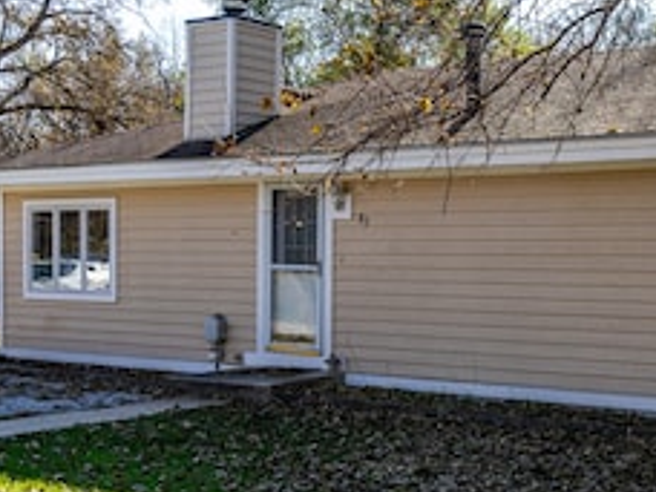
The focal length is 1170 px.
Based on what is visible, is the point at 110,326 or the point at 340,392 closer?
the point at 340,392

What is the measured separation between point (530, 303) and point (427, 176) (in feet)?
5.57

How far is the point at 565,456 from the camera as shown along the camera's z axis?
8803 mm

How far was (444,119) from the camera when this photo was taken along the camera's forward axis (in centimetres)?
558

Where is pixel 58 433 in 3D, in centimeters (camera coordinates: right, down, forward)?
(-220, 157, 1047)

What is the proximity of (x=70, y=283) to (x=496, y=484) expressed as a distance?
30.0 ft

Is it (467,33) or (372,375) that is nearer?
(467,33)

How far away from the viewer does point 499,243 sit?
11.3m

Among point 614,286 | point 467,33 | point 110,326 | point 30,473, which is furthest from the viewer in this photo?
point 110,326

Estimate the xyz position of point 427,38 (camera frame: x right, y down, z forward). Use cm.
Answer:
(47, -97, 545)

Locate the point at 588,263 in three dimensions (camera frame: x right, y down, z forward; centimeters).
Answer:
(241, 16, 1063)

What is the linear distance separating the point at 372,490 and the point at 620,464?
6.14 feet

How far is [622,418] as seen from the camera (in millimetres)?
10029

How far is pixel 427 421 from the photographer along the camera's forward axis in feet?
34.1

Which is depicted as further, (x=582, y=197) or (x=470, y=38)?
(x=582, y=197)

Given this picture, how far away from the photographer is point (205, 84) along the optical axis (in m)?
15.1

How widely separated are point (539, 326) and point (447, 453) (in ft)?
7.83

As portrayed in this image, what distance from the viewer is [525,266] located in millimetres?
11122

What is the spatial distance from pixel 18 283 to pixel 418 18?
12.4m

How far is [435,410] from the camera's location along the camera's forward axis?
10.9 metres

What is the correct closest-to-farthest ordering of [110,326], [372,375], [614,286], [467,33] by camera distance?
[467,33]
[614,286]
[372,375]
[110,326]

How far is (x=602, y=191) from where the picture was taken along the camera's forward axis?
10525 millimetres

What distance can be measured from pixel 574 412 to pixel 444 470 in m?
2.36
